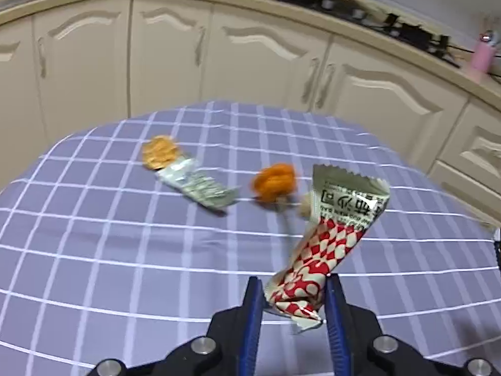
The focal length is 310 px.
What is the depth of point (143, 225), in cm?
22.5
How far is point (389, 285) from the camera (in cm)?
24.0
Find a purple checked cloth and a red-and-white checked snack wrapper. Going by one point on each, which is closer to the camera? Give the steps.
Purple checked cloth: at (89, 262), depth: about 18.9 cm
Red-and-white checked snack wrapper: at (346, 200), depth: about 11.9 cm
Depths: 11.9 < 18.9
Closer: red-and-white checked snack wrapper
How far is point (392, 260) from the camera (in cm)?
26.0
